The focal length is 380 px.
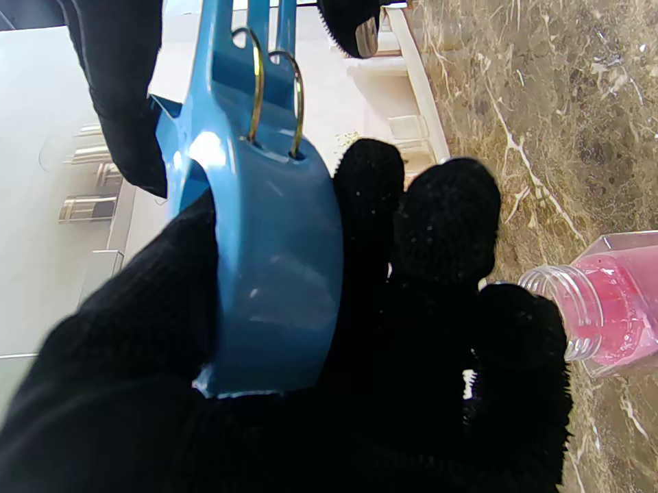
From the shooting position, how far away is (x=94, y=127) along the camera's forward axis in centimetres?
80.1

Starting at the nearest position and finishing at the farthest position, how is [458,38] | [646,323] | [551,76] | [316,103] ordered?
[646,323], [551,76], [458,38], [316,103]

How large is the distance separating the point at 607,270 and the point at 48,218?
86.9 cm

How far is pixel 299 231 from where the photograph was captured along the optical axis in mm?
92

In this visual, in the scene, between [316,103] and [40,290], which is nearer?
[40,290]

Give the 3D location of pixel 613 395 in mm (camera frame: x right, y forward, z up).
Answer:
(240, 340, -127)

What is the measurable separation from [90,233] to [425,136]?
68.5 cm

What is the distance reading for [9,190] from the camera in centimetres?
72.7

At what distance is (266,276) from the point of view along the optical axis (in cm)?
8.7

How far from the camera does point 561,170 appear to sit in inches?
15.11

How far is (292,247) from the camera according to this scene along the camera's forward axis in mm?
91

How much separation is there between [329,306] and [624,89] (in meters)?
0.330

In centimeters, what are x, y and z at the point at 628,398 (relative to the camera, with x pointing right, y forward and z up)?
(24.0, 32.4, -12.4)

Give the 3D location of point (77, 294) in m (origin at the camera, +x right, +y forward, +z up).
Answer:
(-0.464, 0.640, -0.089)

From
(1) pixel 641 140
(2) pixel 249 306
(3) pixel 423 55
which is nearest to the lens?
(2) pixel 249 306

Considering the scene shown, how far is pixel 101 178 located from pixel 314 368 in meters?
0.823

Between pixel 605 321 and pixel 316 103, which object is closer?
pixel 605 321

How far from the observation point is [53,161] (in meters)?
0.759

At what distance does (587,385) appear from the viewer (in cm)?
37.2

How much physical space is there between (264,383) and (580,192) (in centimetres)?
36.6

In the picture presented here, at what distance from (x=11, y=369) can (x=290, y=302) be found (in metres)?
0.754

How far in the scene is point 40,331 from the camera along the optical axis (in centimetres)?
60.8

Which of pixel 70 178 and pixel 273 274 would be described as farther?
pixel 70 178
